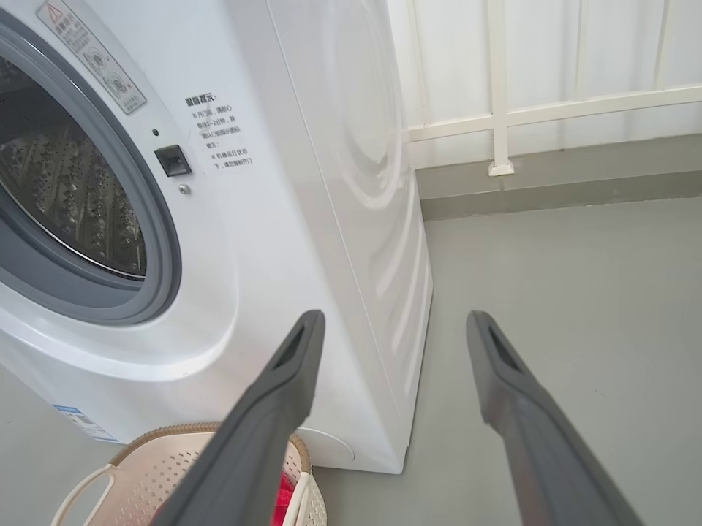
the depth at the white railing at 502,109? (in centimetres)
About 92 centimetres.
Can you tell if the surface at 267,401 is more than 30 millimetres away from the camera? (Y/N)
Y.
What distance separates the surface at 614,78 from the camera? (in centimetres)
About 87 centimetres.
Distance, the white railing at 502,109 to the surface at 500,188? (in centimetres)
About 21 centimetres.
